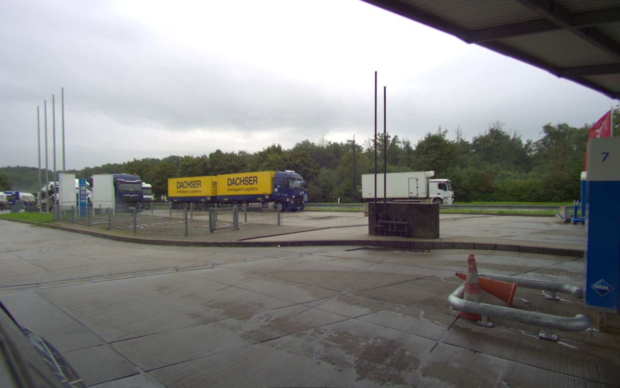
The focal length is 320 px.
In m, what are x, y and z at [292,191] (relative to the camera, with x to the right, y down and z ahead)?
(-1.19, -0.12, 30.52)

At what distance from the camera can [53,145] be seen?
26624 millimetres

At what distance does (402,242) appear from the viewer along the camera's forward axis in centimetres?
925

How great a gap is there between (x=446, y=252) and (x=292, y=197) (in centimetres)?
2259

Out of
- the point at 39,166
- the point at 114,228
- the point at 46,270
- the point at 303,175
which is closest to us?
the point at 46,270

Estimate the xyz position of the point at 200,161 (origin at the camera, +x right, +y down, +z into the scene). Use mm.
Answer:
(-20849, -6033, 64342)

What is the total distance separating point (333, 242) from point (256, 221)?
695 cm

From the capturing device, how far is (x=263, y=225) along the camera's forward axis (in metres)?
14.8

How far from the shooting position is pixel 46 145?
2837 cm

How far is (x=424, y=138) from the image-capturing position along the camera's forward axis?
46.2m

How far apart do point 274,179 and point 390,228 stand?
2199 centimetres

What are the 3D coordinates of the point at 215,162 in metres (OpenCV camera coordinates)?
(-16.93, -5.66, 60.85)

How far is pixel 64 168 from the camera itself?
25229 millimetres

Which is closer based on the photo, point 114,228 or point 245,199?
point 114,228

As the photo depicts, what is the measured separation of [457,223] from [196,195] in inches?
1150

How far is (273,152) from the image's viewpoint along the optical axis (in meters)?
56.8

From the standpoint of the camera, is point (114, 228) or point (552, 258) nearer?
point (552, 258)

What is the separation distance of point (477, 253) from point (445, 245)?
3.33ft

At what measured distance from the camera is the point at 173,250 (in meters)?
9.33

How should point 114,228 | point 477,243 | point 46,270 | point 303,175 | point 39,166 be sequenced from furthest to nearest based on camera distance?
point 303,175 > point 39,166 > point 114,228 > point 477,243 > point 46,270

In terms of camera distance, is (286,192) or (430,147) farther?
(430,147)

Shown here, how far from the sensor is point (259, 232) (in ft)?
39.8

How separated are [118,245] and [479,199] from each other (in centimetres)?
4071
